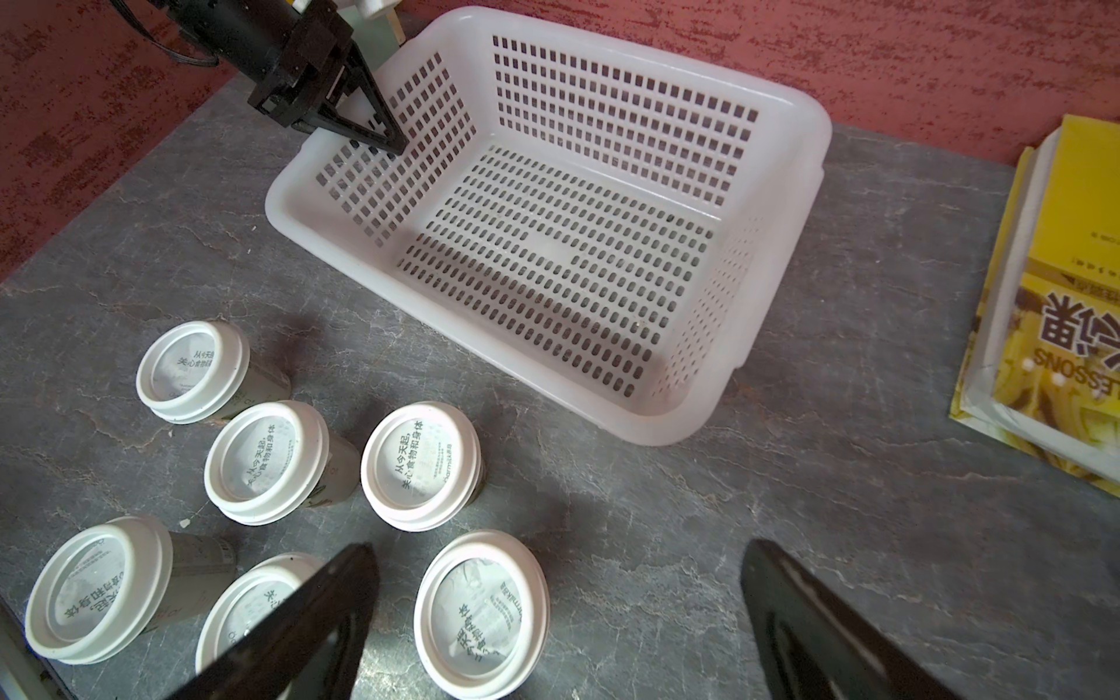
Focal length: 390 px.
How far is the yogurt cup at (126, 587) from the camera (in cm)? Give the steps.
Real size ≈ 6.6 cm
Opposite edges: (97, 525), (147, 631)
Size in the image = √((147 − 97)² + (631 − 525)²) = 117 px
Depth = focal length × real size ÷ size in the image = 390 × 6.6 ÷ 117 = 22.0 cm
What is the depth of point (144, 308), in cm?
40.6
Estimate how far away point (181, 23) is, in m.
0.249
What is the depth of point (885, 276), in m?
0.329
